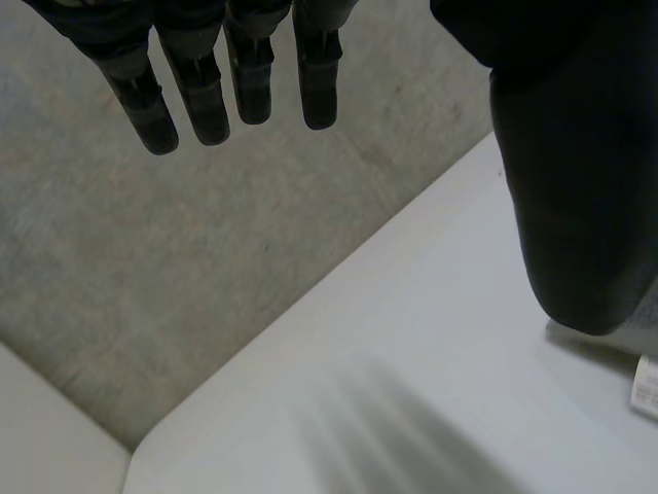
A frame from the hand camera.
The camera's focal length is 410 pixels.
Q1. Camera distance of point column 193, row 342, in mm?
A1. approximately 629 mm

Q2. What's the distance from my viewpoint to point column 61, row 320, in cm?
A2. approximately 56.8 cm

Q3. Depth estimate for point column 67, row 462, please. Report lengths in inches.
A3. approximately 18.8 in

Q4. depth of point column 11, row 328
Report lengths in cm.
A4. approximately 55.0 cm

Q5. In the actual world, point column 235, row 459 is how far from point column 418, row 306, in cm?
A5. approximately 24.7 cm

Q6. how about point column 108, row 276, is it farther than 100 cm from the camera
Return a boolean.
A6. false

